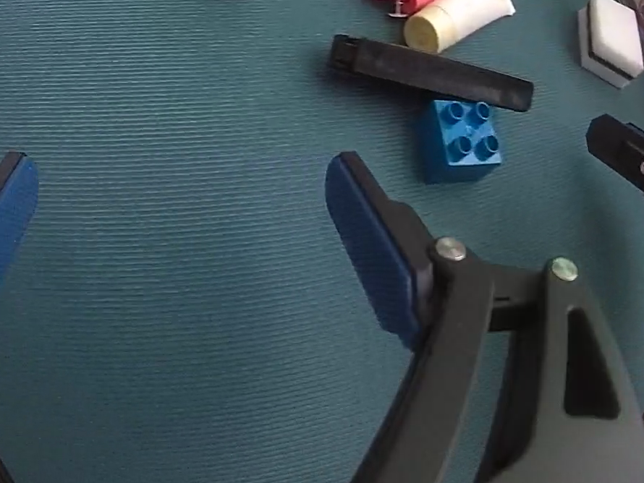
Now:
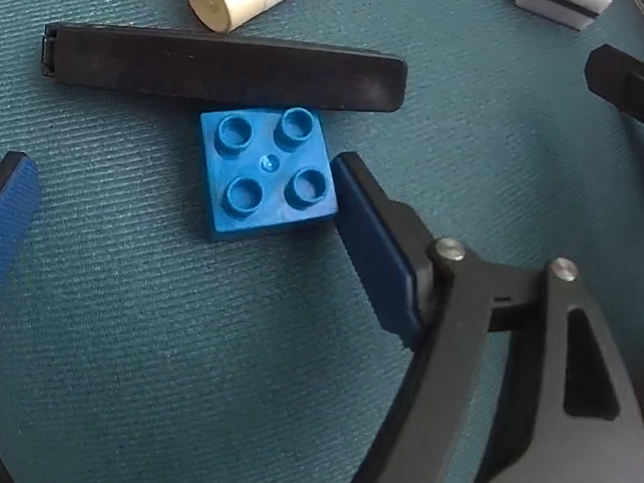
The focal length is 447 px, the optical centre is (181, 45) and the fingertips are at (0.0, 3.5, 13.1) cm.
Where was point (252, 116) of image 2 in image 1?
[461, 103]
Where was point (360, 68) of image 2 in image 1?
[512, 84]
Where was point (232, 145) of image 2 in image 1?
[455, 117]
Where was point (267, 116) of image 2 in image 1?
[467, 105]
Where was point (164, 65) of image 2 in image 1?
[420, 69]
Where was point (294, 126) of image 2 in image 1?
[481, 112]
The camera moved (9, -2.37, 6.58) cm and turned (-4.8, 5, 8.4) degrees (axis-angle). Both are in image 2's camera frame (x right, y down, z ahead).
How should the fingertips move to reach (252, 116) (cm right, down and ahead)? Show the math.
Match in image 1: (461, 103)
Lens distortion: too large to triangulate
Estimated depth: about 11.3 cm
Right of the camera = (x - centre x) * depth / focal length = (252 - 181) * 11.3 / 447 = 1.8 cm
Down from the camera = (y - centre y) * depth / focal length = (116 - 45) * 11.3 / 447 = 1.8 cm
Offset = (right, down, depth) - fingertips = (1.8, 1.8, 11.3) - (0.0, 3.5, 13.1) = (1.8, -1.7, -1.8) cm
Between the fingers? no
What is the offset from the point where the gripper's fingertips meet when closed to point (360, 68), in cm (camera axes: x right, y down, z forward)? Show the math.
Match in image 1: (512, 84)
Lens distortion: too large to triangulate
Estimated depth: about 11.2 cm
Right of the camera: about 4.8 cm
Down from the camera: about 0.6 cm
Offset = (right, down, depth) - fingertips = (4.8, 0.6, 11.2) - (0.0, 3.5, 13.1) = (4.8, -2.9, -1.9) cm
Between the fingers? no
